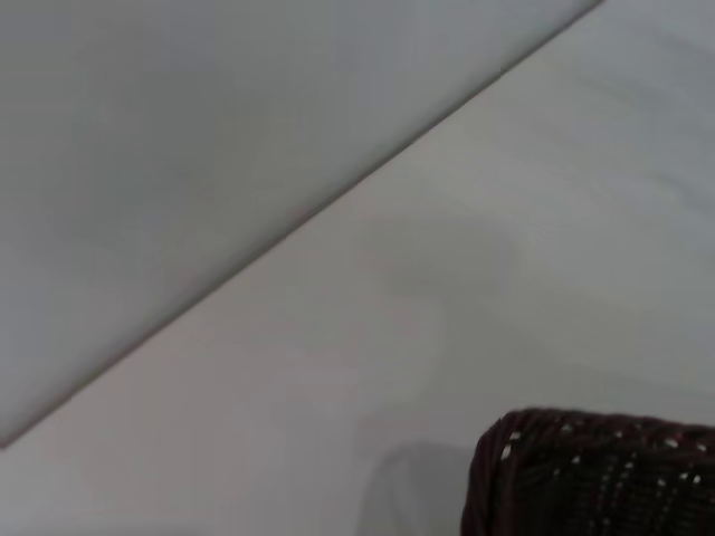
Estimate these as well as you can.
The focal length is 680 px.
Query: Find a grey wall. Give the pixel, then the depth in metres.
Result: [180, 134], 0.321 meters
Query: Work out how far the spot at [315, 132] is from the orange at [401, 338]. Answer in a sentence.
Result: I can't answer that: there isn't an orange in the photo.
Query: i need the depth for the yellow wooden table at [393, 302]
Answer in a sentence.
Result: I can't spot any yellow wooden table.
